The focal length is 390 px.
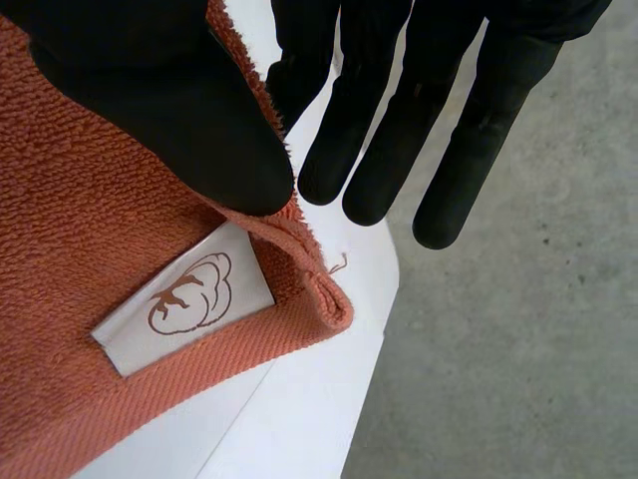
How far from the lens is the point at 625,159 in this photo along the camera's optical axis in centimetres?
47.2

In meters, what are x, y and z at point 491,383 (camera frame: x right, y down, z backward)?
(0.297, 0.248, -0.658)

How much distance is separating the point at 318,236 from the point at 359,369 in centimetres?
14.0

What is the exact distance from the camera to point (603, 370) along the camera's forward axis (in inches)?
22.86

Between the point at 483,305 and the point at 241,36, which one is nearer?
the point at 241,36

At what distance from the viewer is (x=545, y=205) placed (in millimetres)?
523

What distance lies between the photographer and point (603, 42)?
438 mm

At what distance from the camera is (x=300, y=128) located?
1.290 feet

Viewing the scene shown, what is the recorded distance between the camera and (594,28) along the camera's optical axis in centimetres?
43.6

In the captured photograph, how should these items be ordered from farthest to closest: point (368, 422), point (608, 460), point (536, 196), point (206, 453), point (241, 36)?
point (368, 422) → point (608, 460) → point (536, 196) → point (241, 36) → point (206, 453)

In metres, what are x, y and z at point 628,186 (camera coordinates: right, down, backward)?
(0.388, -0.062, -0.482)

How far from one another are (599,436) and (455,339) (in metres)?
0.270

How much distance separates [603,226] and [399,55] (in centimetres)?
34.9

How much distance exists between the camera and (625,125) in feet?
1.508

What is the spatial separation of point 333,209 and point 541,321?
393 mm

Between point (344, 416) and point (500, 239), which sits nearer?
point (344, 416)

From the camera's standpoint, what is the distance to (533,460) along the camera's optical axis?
68.6 centimetres
